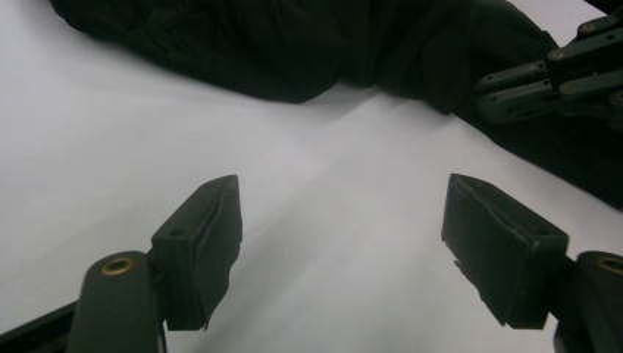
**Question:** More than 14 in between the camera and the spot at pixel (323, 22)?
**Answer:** No.

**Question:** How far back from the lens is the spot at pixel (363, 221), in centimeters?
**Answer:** Approx. 16.0 cm.

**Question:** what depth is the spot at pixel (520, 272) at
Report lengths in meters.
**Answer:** Approx. 0.069 m.

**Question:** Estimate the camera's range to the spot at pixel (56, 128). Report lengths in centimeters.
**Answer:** Approx. 14.5 cm.

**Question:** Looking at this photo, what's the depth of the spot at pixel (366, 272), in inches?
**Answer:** Approx. 5.8 in.

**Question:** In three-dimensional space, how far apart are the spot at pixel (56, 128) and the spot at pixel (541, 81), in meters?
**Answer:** Approx. 0.264 m.

